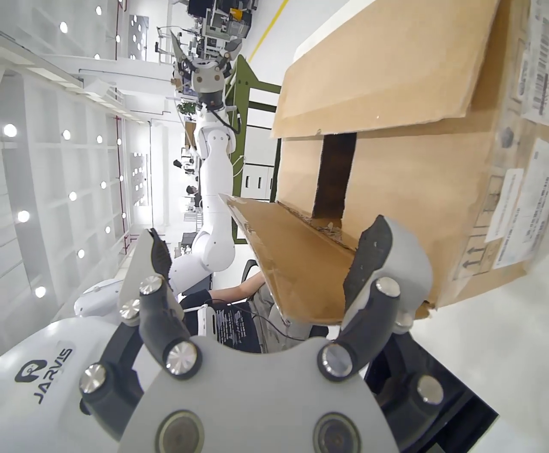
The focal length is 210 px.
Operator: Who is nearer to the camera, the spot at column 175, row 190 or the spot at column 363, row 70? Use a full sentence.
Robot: When the spot at column 175, row 190 and the spot at column 363, row 70 are compared by distance to the camera, the closer is the spot at column 363, row 70.
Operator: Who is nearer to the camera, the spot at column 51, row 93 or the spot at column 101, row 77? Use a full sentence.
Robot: When the spot at column 51, row 93 and the spot at column 101, row 77 are compared by distance to the camera, the closer is the spot at column 51, row 93.
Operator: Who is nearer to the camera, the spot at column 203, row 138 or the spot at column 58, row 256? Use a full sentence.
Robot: When the spot at column 203, row 138 and the spot at column 58, row 256 are compared by distance to the camera, the closer is the spot at column 203, row 138.
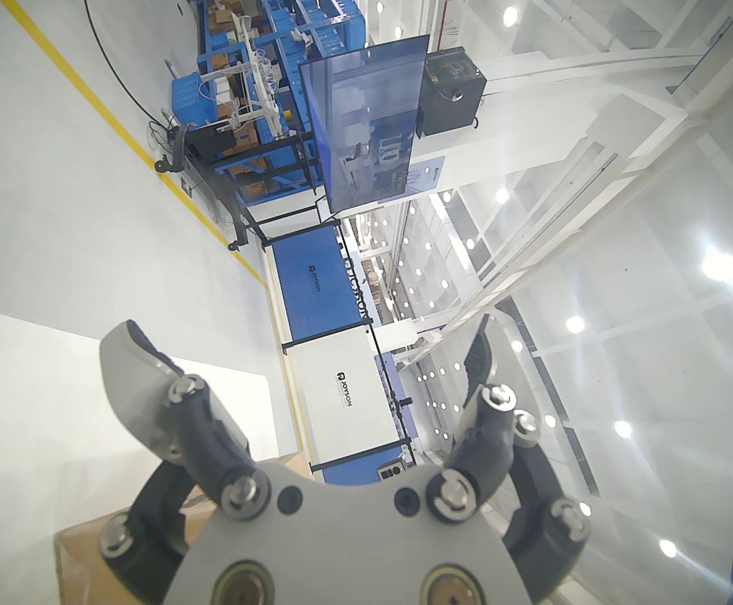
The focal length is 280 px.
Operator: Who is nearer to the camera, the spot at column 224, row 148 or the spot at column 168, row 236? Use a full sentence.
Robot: When the spot at column 224, row 148 and the spot at column 168, row 236 are compared by distance to the camera, the closer is the spot at column 168, row 236.
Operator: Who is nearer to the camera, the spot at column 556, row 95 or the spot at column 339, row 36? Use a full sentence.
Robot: When the spot at column 556, row 95 and the spot at column 339, row 36 are compared by distance to the camera, the closer is the spot at column 556, row 95.
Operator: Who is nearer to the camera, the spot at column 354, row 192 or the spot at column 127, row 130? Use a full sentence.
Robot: When the spot at column 354, row 192 and the spot at column 127, row 130 are compared by distance to the camera, the closer is the spot at column 127, row 130.
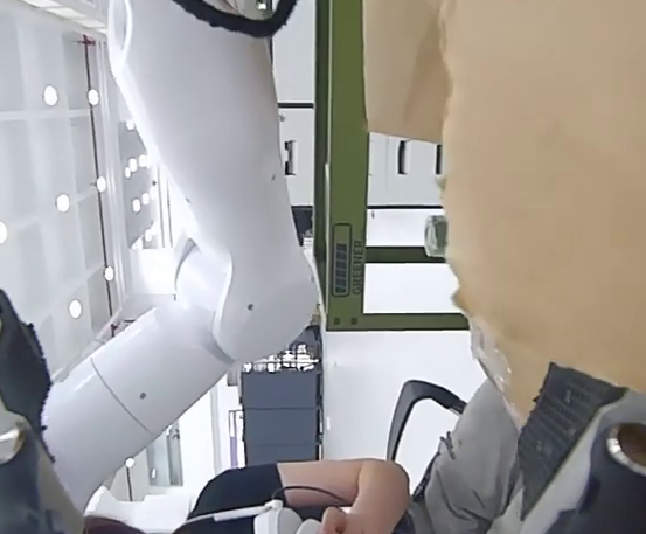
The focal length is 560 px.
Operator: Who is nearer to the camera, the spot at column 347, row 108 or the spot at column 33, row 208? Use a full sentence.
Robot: When the spot at column 347, row 108 and the spot at column 33, row 208 are compared by distance to the camera, the closer is the spot at column 347, row 108.
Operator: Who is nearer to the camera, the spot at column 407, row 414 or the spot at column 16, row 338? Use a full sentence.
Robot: When the spot at column 407, row 414 and the spot at column 16, row 338 are compared by distance to the camera, the closer is the spot at column 16, row 338.
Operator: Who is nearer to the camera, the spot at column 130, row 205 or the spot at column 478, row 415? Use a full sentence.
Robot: When the spot at column 130, row 205 and the spot at column 478, row 415 are compared by distance to the camera, the closer is the spot at column 478, row 415.
